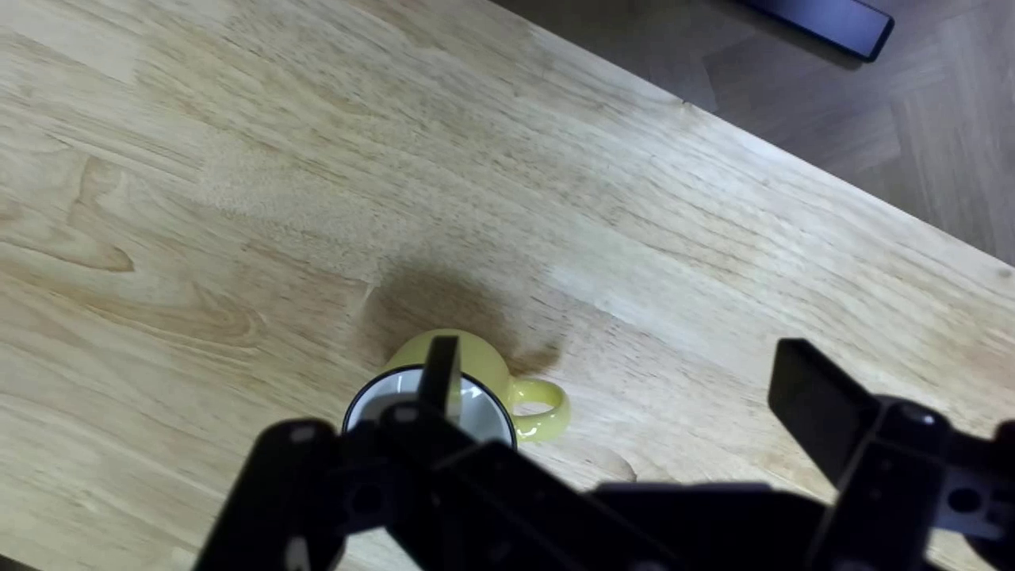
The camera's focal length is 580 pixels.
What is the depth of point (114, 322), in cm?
40.0
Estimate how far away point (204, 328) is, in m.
0.399
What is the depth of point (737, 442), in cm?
40.3
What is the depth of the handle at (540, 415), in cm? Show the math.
True span ≈ 3.8 cm
Endpoints: (540, 380), (540, 440)
Span in pixels = 440 − 380 = 60 px
Depth = focal length × true span ÷ span in pixels = 580 × 3.8 ÷ 60 = 36.7 cm
